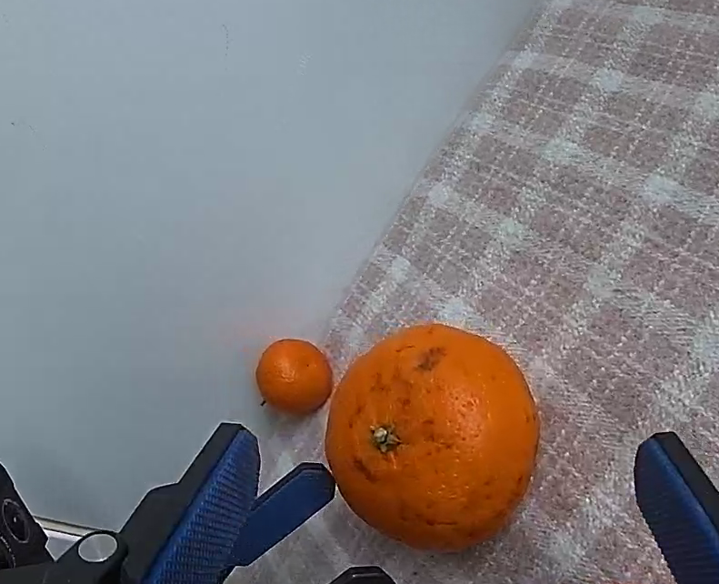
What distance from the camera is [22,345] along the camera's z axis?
0.744 ft

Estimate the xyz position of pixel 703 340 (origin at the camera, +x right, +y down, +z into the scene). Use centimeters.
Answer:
(10.0, 1.5, 14.1)

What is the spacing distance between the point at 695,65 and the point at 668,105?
0.83 inches

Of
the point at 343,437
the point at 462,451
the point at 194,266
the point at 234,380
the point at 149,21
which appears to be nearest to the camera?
the point at 462,451

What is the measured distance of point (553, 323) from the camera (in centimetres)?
18.7

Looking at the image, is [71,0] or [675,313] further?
[71,0]

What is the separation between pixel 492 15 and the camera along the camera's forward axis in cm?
25.1

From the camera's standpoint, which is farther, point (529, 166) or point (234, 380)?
point (234, 380)

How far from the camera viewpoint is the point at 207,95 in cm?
21.7

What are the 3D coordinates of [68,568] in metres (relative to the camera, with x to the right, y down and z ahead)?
(-0.046, 0.041, 0.070)

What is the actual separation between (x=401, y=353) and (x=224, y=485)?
0.270 feet

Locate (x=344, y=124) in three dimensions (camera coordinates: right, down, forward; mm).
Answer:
(-8, -76, 249)

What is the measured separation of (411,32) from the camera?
240 millimetres

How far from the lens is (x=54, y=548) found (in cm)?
26.5

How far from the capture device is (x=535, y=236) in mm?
206

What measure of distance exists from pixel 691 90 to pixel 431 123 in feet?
0.424

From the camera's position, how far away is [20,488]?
256 mm

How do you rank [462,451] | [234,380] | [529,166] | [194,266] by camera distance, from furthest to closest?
[234,380], [194,266], [529,166], [462,451]

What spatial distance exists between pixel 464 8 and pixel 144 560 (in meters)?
0.259

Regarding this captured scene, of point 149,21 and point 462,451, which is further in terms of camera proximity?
point 149,21

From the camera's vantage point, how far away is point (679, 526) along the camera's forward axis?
0.079 m

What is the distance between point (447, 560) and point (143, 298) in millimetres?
171

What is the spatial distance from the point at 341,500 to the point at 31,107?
210mm
